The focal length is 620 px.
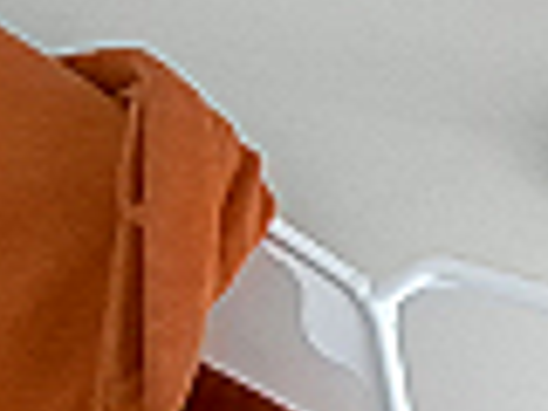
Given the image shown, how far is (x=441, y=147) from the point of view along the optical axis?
272 millimetres

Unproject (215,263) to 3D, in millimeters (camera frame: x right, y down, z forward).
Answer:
(-16, 17, 177)

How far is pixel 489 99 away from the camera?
0.271 meters

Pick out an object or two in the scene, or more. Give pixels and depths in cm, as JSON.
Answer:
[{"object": "folded collar", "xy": [160, 215], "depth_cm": 16.8}]

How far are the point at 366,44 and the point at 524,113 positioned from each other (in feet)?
0.263

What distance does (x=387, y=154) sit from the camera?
10.91 inches

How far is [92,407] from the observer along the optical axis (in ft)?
0.560

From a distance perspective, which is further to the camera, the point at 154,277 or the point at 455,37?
the point at 455,37

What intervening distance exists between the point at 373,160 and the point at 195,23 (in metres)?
0.117

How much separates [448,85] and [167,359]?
0.183 metres

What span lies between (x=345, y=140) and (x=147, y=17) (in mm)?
126

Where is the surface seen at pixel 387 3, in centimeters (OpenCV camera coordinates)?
(5.5, -9.8, 29.3)

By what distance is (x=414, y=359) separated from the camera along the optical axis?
10.05 inches

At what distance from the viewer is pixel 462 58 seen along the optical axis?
10.96 inches

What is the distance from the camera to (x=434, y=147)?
0.272 m

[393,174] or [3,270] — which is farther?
[393,174]

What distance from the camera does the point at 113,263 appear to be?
0.184 meters
